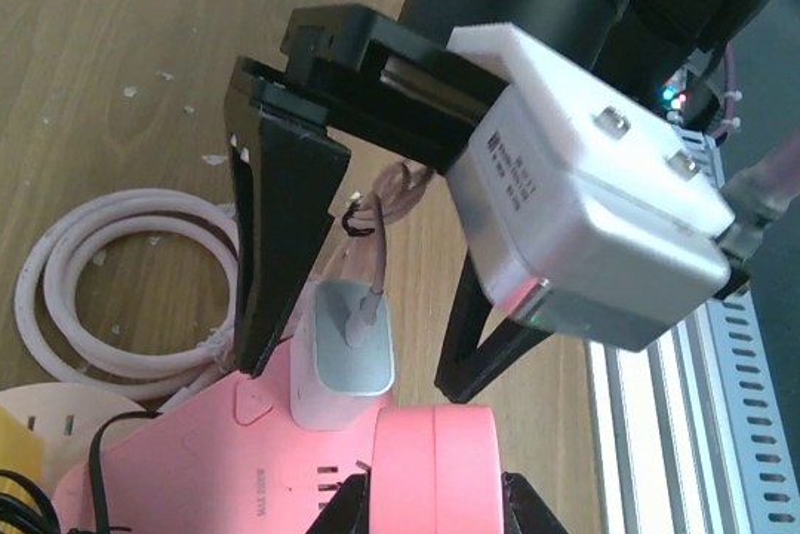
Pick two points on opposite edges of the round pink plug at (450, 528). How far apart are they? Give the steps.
Actual span ≈ 1.6 cm
Edges: (371, 528), (502, 528)
Apparent span = 502 - 371 = 131 px
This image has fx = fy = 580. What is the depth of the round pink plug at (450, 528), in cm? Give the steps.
Depth = focal length × actual span / apparent span = 580 × 1.6 / 131 = 7.1 cm
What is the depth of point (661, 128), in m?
0.112
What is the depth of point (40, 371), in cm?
24.8
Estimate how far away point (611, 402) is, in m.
0.326
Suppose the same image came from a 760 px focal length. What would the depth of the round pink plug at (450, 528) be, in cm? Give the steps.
Depth = focal length × actual span / apparent span = 760 × 1.6 / 131 = 9.3 cm
